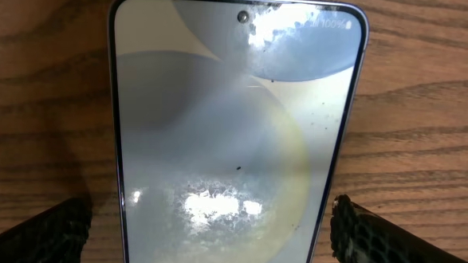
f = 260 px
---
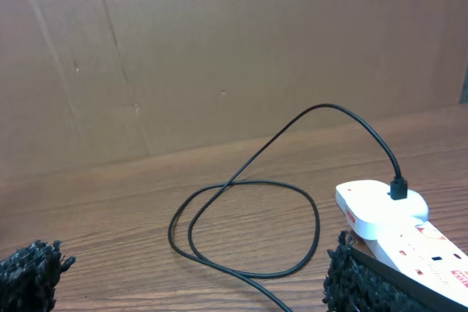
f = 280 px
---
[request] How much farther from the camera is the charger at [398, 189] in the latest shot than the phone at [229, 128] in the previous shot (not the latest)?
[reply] 0.194 m
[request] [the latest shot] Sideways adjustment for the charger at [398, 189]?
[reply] right: 0.200 m
